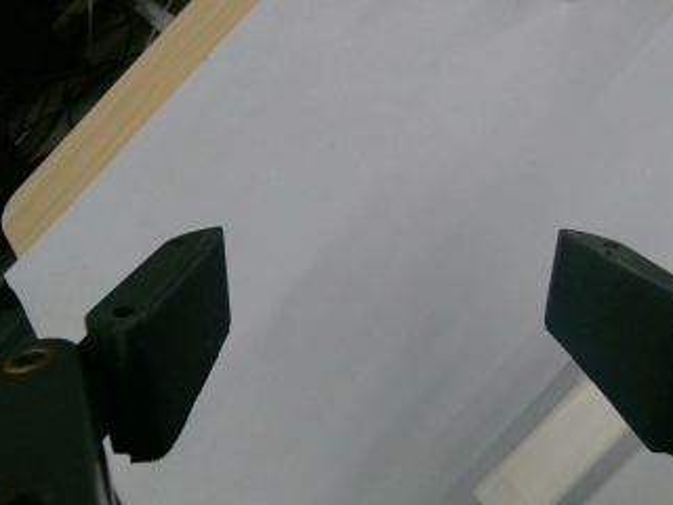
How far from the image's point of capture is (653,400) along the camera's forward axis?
7.7cm

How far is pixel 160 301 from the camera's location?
0.252 ft

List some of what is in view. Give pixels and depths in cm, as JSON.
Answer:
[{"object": "white block", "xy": [556, 451], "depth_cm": 14.9}]

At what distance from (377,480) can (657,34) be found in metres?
0.239

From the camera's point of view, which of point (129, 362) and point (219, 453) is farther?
point (219, 453)

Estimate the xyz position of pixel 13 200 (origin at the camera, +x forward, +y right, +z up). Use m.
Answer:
(0.393, -0.269, 0.043)

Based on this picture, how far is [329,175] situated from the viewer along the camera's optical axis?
9.87 inches

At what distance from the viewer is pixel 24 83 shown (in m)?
1.527

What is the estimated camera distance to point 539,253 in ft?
0.635

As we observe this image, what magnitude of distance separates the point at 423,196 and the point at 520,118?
6.0 centimetres

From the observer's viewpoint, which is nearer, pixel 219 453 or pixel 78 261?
pixel 219 453

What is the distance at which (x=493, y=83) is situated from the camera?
0.758 ft

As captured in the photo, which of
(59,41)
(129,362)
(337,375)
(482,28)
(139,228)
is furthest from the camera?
(59,41)

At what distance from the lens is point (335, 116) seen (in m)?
0.263

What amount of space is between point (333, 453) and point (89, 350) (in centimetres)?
15.0

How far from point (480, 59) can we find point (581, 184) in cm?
8.9

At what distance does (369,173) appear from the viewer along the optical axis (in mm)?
241

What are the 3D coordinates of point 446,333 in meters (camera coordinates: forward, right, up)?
(0.197, 0.049, -0.035)
